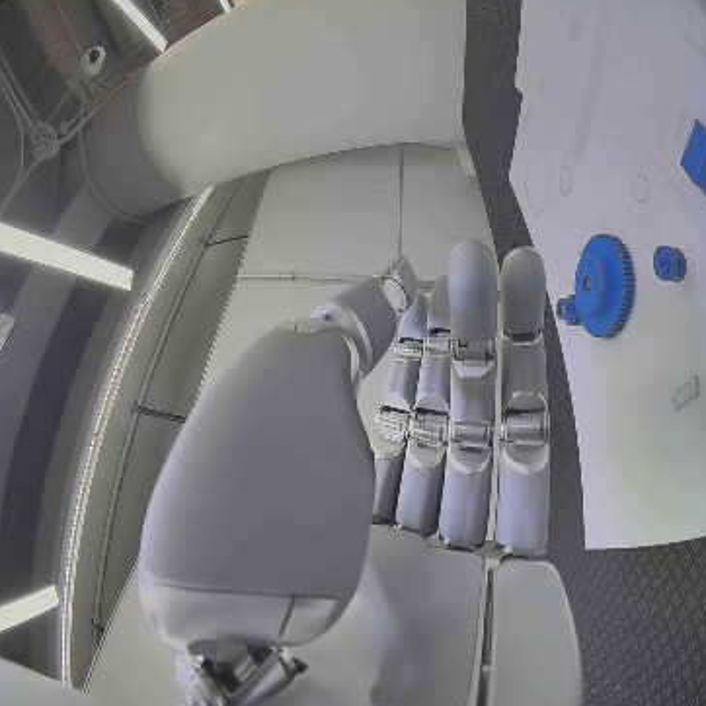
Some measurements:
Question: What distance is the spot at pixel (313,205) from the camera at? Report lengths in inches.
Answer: About 58.7 inches

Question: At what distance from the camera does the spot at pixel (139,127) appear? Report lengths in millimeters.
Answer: About 1049 millimeters

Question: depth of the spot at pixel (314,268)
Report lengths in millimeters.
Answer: About 1406 millimeters

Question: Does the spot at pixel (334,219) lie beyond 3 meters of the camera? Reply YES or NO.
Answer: NO

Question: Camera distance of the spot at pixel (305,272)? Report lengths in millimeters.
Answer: About 1409 millimeters

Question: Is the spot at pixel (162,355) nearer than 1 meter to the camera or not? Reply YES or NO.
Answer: NO

